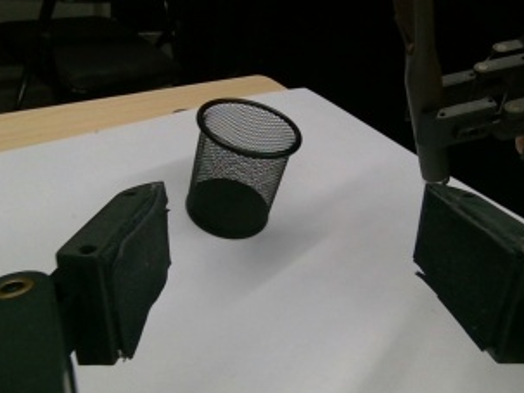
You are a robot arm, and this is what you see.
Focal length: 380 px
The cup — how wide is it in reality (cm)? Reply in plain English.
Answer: About 7.4 cm, judging by the image.
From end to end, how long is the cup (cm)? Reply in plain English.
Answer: Around 12.7 cm long.
